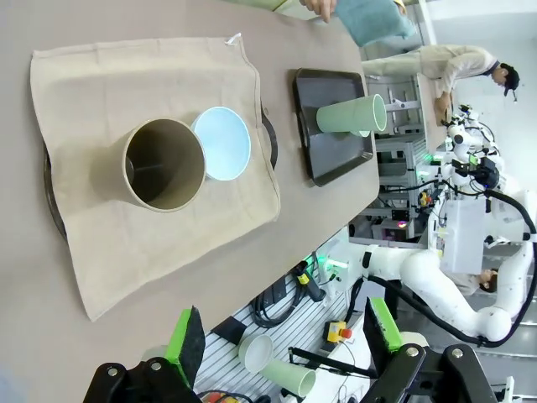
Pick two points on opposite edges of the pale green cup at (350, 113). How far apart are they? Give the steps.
True span ≈ 8.0 cm
Edge pixels: (347, 100), (355, 133)
Span in the image = √((355 − 347)² + (133 − 100)²) = 34 px
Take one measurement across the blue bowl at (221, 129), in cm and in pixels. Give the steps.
True span ≈ 11.3 cm
Edge pixels: (213, 107), (235, 178)
Span in the image = √((235 − 213)² + (178 − 107)²) = 74 px
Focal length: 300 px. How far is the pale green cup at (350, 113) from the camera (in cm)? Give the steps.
Distance from the camera = focal length × true span / span in the image = 300 × 8.0 / 34 = 70.6 cm
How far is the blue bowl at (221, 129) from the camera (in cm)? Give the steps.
Distance from the camera = focal length × true span / span in the image = 300 × 11.3 / 74 = 45.8 cm
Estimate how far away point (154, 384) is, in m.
0.081
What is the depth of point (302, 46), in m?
0.696
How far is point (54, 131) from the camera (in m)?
0.298
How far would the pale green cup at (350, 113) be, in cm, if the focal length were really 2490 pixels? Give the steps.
Distance from the camera = focal length × true span / span in the image = 2490 × 8.0 / 34 = 585.9 cm
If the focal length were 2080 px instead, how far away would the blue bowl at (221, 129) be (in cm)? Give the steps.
Distance from the camera = focal length × true span / span in the image = 2080 × 11.3 / 74 = 317.6 cm
